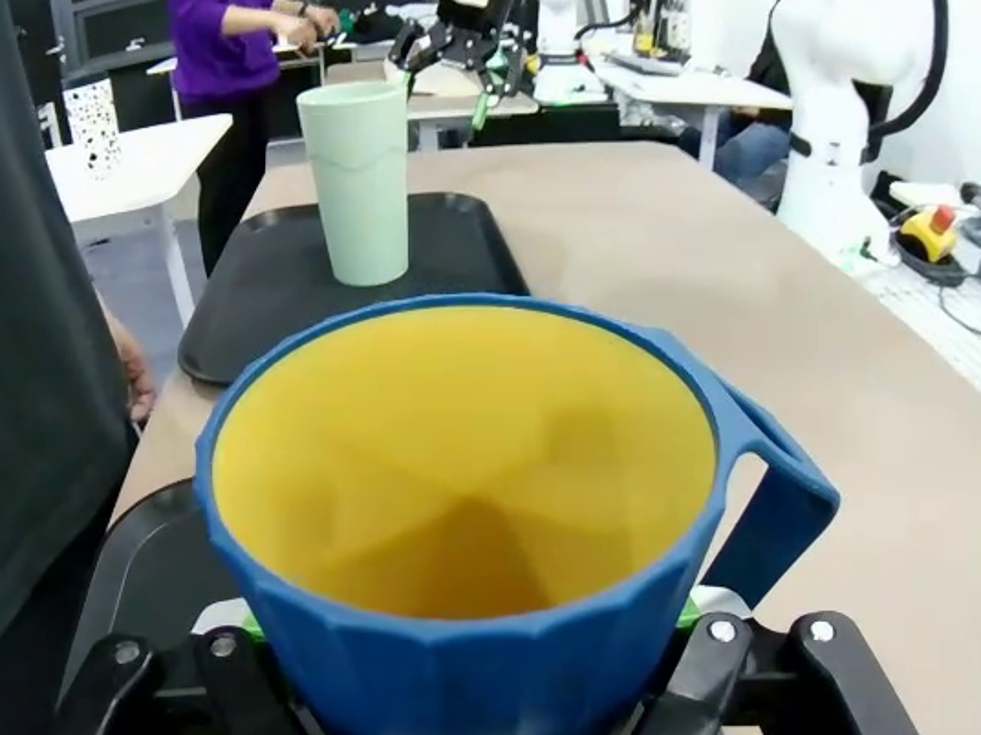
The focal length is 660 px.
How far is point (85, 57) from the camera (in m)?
3.67
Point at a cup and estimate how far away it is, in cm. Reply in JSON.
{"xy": [463, 492], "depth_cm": 14.2}
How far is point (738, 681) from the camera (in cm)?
8.6
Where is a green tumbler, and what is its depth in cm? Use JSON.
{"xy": [350, 119], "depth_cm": 45.8}
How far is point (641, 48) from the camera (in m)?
2.54
